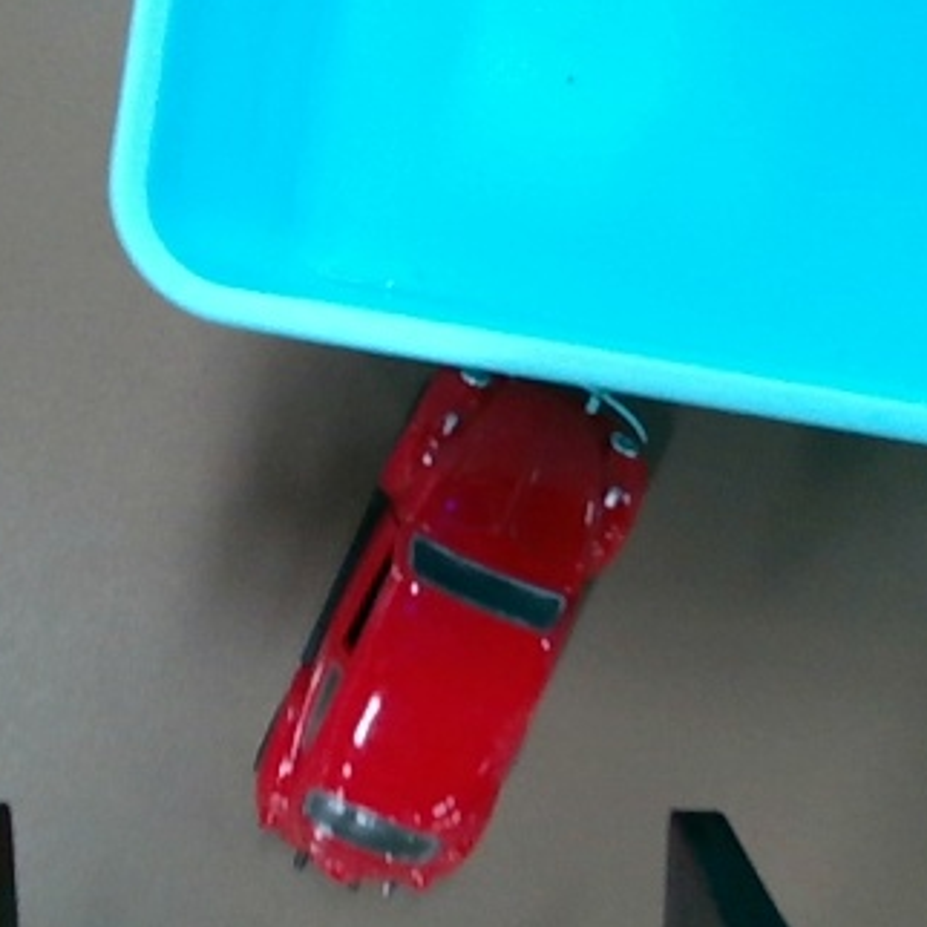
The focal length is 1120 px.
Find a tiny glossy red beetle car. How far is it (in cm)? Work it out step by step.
Pixel: (462, 660)
Endpoints: (341, 576), (551, 678)
Size in the image = √((551 - 341)² + (678 - 576)²) = 233 px
Real size ≈ 4.5 cm
Depth = focal length × real size / size in the image = 1120 × 4.5 / 233 = 21.6 cm
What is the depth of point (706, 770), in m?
0.24
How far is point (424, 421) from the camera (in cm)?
21.1
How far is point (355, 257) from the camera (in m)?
0.23
